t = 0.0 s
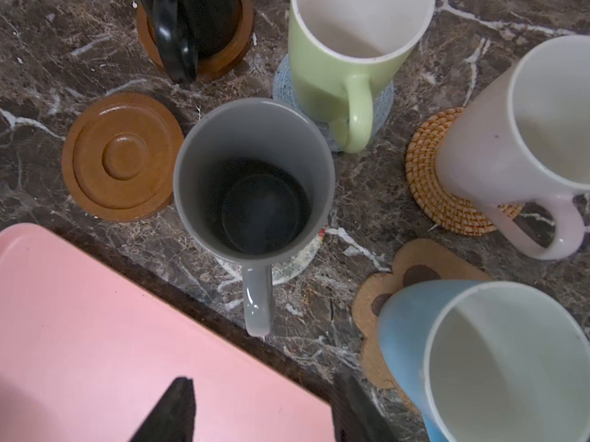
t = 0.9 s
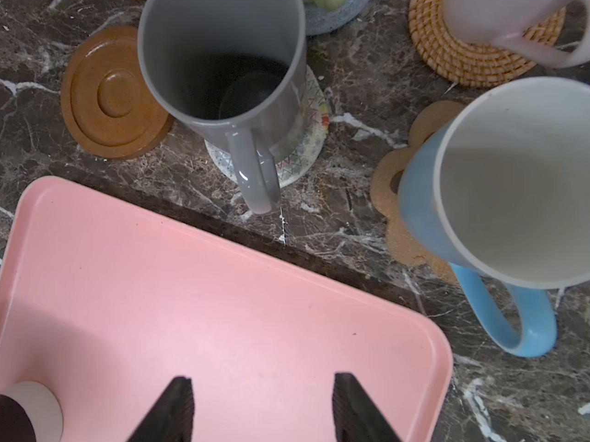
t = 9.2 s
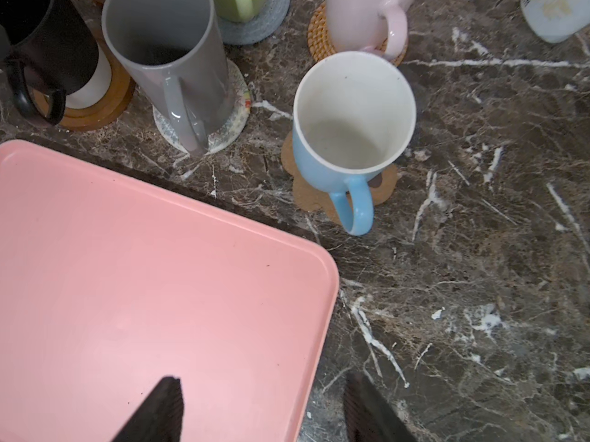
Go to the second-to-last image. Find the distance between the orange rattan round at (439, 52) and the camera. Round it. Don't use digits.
Twenty-five centimetres
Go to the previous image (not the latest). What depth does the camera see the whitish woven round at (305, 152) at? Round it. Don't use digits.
Twenty-five centimetres
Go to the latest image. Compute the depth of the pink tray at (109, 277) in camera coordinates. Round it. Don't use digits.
Twenty-nine centimetres
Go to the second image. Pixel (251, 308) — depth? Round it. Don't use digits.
Twenty-five centimetres
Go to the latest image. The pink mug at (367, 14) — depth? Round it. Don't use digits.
Twenty-six centimetres
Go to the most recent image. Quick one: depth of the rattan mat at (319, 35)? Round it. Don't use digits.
Thirty-four centimetres
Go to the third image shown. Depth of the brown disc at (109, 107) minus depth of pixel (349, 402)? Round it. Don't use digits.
Twenty-one centimetres
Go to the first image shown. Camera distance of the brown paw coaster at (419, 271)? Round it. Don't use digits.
Twenty-seven centimetres
